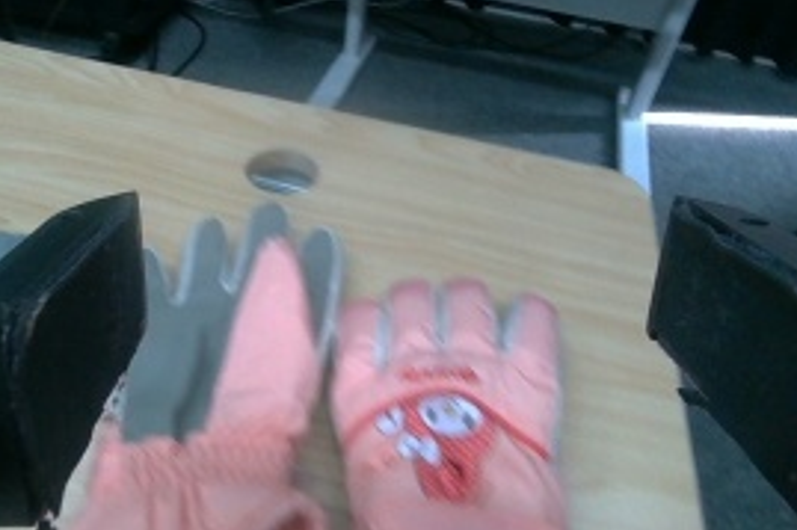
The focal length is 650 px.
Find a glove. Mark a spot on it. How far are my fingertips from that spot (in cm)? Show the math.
Where the fingertips would meet: at (384, 250), depth ~ 11.2 cm
Glove: at (445, 401), depth ~ 26.0 cm
Ahead = object depth - fingertip depth = 26.0 - 11.2 = 14.8 cm
Right of the fingertips ~ 3.7 cm
Down from the fingertips ~ 7.2 cm
Straight-line distance = sqrt(ahead**2 + right**2 + down**2) = sqrt(14.8**2 + 3.7**2 + 7.2**2) = 16.9 cm
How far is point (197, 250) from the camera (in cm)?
34.4
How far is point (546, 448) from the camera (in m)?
0.250
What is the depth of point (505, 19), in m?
2.047
